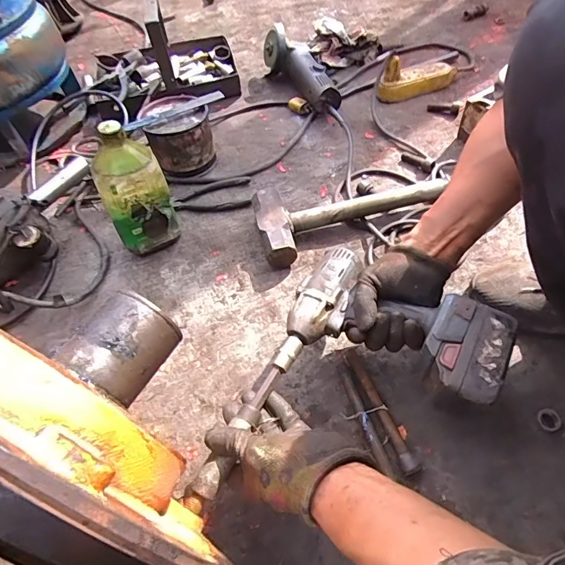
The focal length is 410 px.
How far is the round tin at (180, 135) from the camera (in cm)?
79.0
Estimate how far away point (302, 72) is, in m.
0.869
